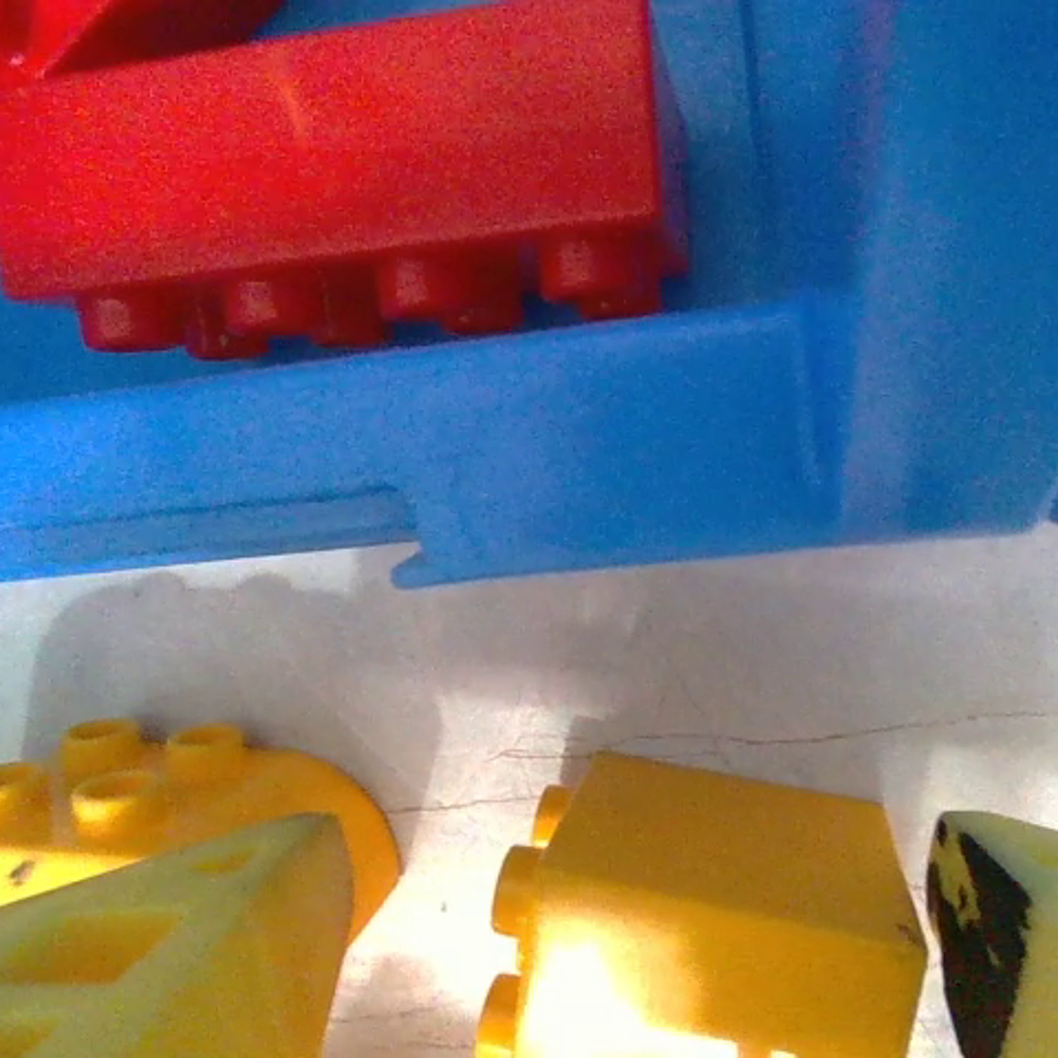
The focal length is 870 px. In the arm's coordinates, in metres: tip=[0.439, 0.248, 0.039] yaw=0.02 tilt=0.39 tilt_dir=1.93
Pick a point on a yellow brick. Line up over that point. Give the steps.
Yellow brick: pixel (702, 893)
Where the gripper would land: (638, 858)
Offset right in the image ≈ 0.007 m
Offset up in the image ≈ 0.000 m
Image right, in the arm's axes = (cos(yaw), sin(yaw)) = (cos(0.02), sin(0.02)) = (1.000, 0.020)
Image up, in the arm's axes = (-sin(yaw), cos(yaw)) = (-0.020, 1.000)
Move = offset right × image right + offset up × image up = 0.007 × (1.000, 0.020) + 0.000 × (-0.020, 1.000) = (0.007, 0.000) m
Target = tip + move = (0.439, 0.248) + (0.007, 0.000) = (0.446, 0.248) m
Length of the move = √(0.007² + 0.000²) = 0.007 m
Lined up before the move (within 0.02 m)? 0.007 < 0.02, so yes
